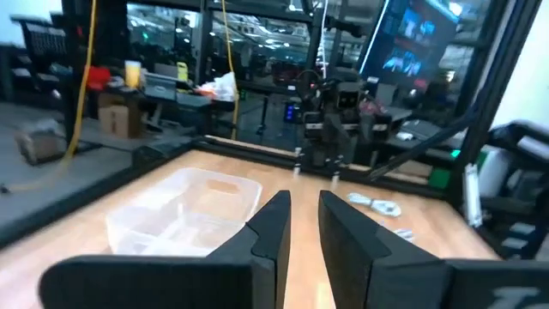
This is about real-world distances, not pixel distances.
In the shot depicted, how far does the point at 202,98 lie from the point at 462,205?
6.806 ft

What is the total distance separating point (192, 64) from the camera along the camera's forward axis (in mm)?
3548

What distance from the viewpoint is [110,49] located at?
3.390 m

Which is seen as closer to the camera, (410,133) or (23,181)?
(410,133)

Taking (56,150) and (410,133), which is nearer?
(410,133)

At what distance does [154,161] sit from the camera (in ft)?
2.154

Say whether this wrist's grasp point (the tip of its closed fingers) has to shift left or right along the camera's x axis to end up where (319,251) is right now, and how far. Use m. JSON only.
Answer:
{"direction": "right", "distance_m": 0.059}

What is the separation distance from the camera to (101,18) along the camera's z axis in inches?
126.65

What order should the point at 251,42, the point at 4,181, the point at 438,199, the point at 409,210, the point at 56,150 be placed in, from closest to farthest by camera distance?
the point at 409,210
the point at 438,199
the point at 4,181
the point at 56,150
the point at 251,42

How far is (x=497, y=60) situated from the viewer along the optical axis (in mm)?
657

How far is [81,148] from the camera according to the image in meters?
3.041

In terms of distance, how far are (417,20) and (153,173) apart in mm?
1162

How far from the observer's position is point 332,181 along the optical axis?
772 mm

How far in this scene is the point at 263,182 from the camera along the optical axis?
0.691m

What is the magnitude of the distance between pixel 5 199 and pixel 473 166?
287.8 centimetres

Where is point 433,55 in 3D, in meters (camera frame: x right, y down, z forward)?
(0.726, -0.473, 1.277)

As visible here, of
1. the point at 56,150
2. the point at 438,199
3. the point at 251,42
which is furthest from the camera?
the point at 251,42

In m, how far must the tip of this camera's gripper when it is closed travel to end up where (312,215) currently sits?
0.472

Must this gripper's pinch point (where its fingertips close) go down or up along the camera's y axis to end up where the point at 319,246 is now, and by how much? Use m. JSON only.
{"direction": "down", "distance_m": 0.130}

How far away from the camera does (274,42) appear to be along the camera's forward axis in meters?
3.442

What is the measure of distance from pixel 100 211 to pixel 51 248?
102 mm

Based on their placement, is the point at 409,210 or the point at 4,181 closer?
the point at 409,210

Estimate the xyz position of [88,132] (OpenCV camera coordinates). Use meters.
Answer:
(-2.360, -0.312, 3.452)

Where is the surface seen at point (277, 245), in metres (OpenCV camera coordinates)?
(0.000, 0.021, 0.065)

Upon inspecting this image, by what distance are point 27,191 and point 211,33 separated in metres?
2.489

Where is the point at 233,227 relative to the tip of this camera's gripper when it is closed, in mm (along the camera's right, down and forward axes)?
(-84, 101, 364)

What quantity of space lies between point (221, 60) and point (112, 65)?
133.4 cm
